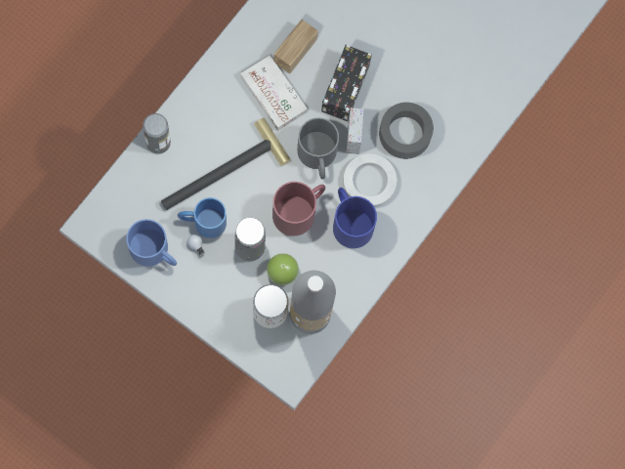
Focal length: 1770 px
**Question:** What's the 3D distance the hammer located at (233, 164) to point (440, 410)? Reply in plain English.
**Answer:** roughly 3 feet

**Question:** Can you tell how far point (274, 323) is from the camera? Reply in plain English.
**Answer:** It's roughly 12 feet from the lens.

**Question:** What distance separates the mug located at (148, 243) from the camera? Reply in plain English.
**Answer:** Roughly 12 feet from the viewpoint.

